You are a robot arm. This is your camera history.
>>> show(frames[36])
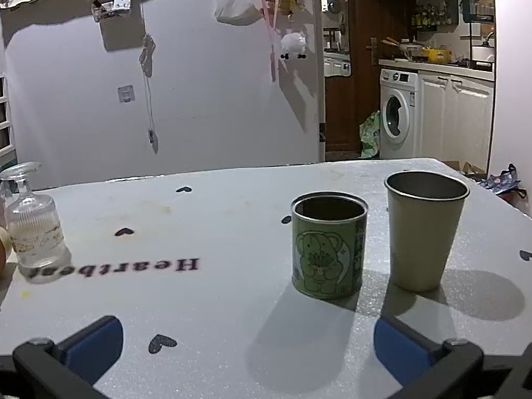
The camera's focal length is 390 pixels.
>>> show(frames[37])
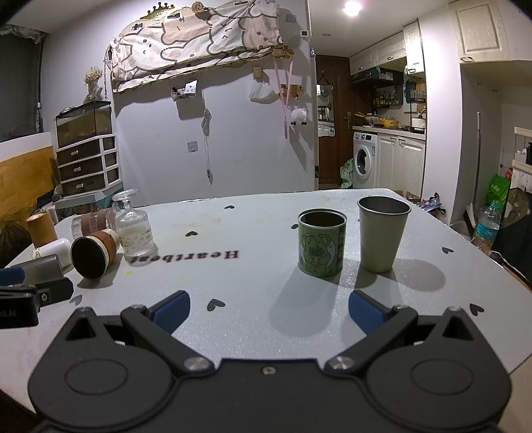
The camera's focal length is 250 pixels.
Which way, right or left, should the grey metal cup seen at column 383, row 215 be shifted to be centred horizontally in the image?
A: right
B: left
B
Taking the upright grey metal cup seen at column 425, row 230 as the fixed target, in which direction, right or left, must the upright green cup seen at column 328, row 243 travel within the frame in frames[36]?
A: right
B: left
A
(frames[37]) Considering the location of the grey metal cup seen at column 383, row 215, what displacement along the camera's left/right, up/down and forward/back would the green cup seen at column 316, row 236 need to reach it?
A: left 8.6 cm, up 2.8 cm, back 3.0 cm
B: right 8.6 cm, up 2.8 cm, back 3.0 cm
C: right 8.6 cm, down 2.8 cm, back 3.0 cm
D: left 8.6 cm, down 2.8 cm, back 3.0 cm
B
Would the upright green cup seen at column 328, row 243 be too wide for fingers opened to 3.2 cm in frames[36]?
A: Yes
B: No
A
